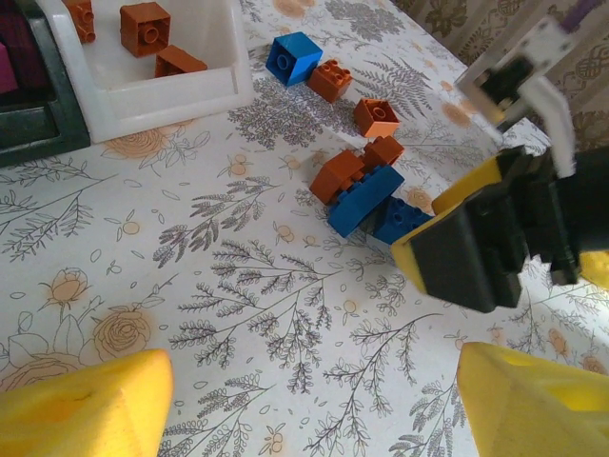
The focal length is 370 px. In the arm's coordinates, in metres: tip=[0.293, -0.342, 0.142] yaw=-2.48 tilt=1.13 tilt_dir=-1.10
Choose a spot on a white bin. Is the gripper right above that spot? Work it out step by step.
White bin: at (124, 102)
Spot straight below the gripper: (227, 433)
Gap right in the image ≈ -0.091 m
Gap up in the image ≈ 0.165 m
Image right, in the arm's axes = (cos(yaw), sin(yaw)) = (cos(-2.48), sin(-2.48)) = (-0.789, -0.614)
Image up, in the arm's axes = (-sin(yaw), cos(yaw)) = (0.614, -0.789)
Move = gap right × image right + gap up × image up = -0.091 × (-0.789, -0.614) + 0.165 × (0.614, -0.789) = (0.173, -0.074) m
New position = tip + move = (0.293, -0.342) + (0.173, -0.074) = (0.466, -0.416) m
Distance to move = √(0.173² + (-0.074)²) = 0.188 m
Lined up (within 0.02 m)? 0.188 ≥ 0.02, so no
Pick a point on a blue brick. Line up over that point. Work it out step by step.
Blue brick: at (295, 56)
Spot straight below the gripper: (227, 433)
Gap right in the image ≈ 0.018 m
Gap up in the image ≈ 0.294 m
Image right, in the arm's axes = (cos(yaw), sin(yaw)) = (cos(-2.48), sin(-2.48)) = (-0.789, -0.614)
Image up, in the arm's axes = (-sin(yaw), cos(yaw)) = (0.614, -0.789)
Move = gap right × image right + gap up × image up = 0.018 × (-0.789, -0.614) + 0.294 × (0.614, -0.789) = (0.166, -0.243) m
New position = tip + move = (0.293, -0.342) + (0.166, -0.243) = (0.459, -0.585) m
Distance to move = √(0.166² + (-0.243)²) = 0.294 m
Lined up before the move (within 0.02 m)? 0.294 ≥ 0.02, so no
